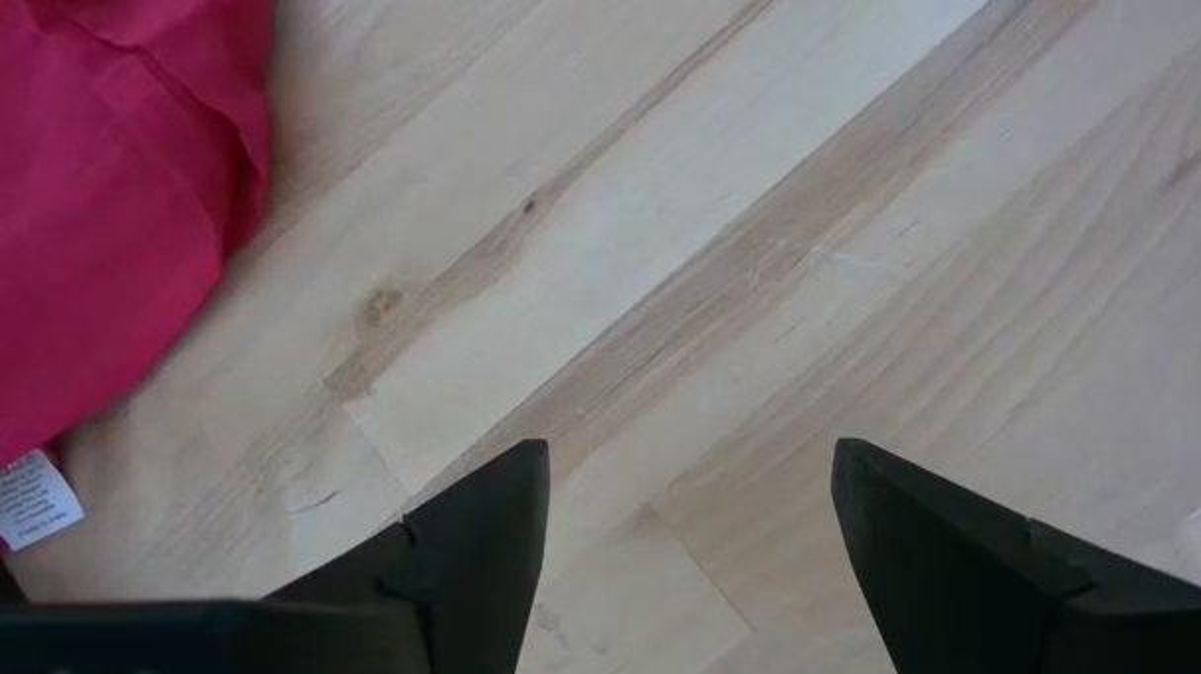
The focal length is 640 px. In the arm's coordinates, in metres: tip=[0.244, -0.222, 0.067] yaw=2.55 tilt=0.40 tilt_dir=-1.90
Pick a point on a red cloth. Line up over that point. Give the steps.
Red cloth: pixel (133, 107)
Spot straight below the gripper: (704, 436)
Gap right in the picture ≈ -0.161 m
Gap up in the picture ≈ 0.095 m
Picture right, in the arm's axes = (cos(yaw), sin(yaw)) = (cos(2.55), sin(2.55)) = (-0.830, 0.558)
Picture up, in the arm's axes = (-sin(yaw), cos(yaw)) = (-0.558, -0.830)
Move = gap right × picture right + gap up × picture up = -0.161 × (-0.830, 0.558) + 0.095 × (-0.558, -0.830) = (0.081, -0.169) m
New position = tip + move = (0.244, -0.222) + (0.081, -0.169) = (0.325, -0.391) m
Length of the move = √(0.081² + (-0.169)²) = 0.187 m
Lined up to begin with (within 0.02 m)? 0.187 ≥ 0.02, so no
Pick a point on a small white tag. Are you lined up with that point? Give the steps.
Small white tag: pixel (42, 510)
Spot straight below the gripper: (704, 436)
Gap right in the picture ≈ -0.223 m
Gap up in the picture ≈ -0.027 m
Picture right, in the arm's axes = (cos(yaw), sin(yaw)) = (cos(2.55), sin(2.55)) = (-0.830, 0.558)
Picture up, in the arm's axes = (-sin(yaw), cos(yaw)) = (-0.558, -0.830)
Move = gap right × picture right + gap up × picture up = -0.223 × (-0.830, 0.558) + (-0.027) × (-0.558, -0.830) = (0.200, -0.102) m
New position = tip + move = (0.244, -0.222) + (0.200, -0.102) = (0.444, -0.324) m
Length of the move = √(0.200² + (-0.102)²) = 0.225 m
Lined up (within 0.02 m)? 0.225 ≥ 0.02, so no
